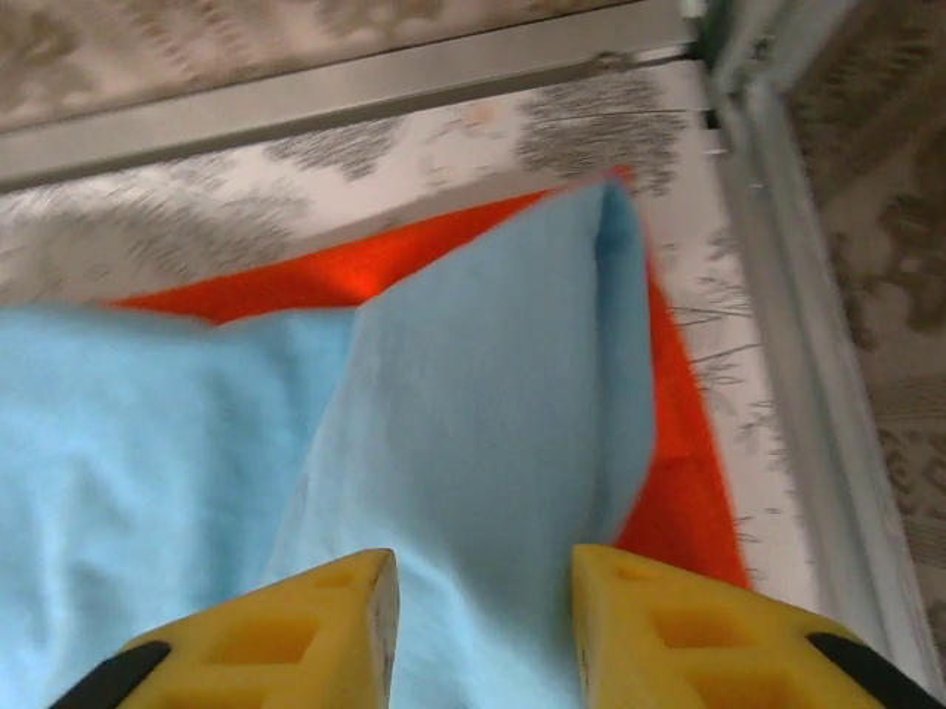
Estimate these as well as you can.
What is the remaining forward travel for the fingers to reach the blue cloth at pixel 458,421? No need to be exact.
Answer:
49 millimeters more.
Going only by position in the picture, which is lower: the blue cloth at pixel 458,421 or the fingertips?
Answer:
In the picture, the fingertips appear lower than the blue cloth at pixel 458,421.
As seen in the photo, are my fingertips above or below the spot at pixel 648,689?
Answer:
In the photo, the fingertips are above the spot at pixel 648,689.
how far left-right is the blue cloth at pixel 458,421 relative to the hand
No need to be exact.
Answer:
About 5 millimeters to the left, I think.
